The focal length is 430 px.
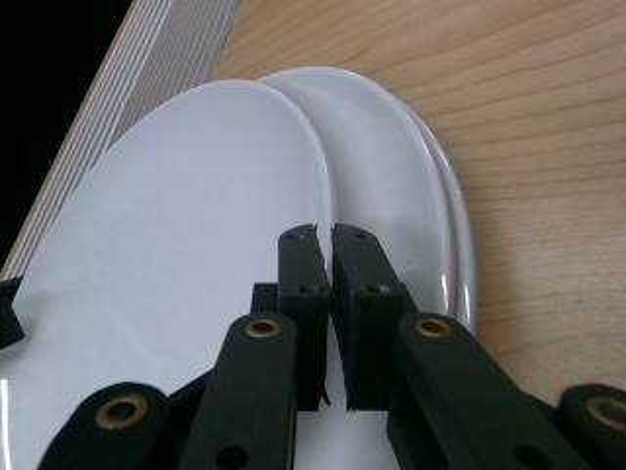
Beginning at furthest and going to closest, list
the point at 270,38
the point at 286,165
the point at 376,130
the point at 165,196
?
the point at 270,38 → the point at 165,196 → the point at 286,165 → the point at 376,130

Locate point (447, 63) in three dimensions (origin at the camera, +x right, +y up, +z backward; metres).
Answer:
(0.047, 0.061, -0.153)

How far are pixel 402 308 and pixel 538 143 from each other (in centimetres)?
7.5

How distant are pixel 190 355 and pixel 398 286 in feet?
0.336

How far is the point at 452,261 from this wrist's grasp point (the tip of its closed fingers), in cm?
3.5

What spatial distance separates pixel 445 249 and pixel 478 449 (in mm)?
49

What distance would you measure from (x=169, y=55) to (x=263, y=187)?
275 mm

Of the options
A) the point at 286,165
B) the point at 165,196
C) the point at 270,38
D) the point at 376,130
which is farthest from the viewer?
the point at 270,38

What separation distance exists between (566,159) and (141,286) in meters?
0.167

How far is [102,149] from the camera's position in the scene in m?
0.386

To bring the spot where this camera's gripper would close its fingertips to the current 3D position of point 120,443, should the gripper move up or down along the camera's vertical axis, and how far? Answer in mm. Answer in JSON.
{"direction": "down", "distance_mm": 18}

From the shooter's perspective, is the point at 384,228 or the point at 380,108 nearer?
the point at 384,228

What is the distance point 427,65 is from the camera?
0.521 ft

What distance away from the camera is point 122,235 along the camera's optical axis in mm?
207

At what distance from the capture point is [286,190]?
5.66 inches

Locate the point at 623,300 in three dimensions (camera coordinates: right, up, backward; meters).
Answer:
(0.065, -0.014, -0.093)

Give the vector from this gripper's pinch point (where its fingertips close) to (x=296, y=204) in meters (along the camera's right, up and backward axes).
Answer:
(-0.008, 0.016, -0.023)

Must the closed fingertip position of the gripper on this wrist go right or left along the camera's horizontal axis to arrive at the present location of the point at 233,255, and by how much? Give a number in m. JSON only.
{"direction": "left", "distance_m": 0.032}

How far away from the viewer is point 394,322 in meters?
0.074

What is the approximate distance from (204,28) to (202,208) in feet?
0.733

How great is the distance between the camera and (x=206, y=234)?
0.571ft

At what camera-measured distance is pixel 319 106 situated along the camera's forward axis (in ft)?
0.519

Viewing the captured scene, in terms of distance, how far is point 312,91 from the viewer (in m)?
0.166

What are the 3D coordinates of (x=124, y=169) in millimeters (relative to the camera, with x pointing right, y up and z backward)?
(-95, 33, -208)

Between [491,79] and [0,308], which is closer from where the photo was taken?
[491,79]

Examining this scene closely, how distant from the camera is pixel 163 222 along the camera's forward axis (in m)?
0.193

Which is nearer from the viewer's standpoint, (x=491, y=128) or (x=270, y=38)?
(x=491, y=128)
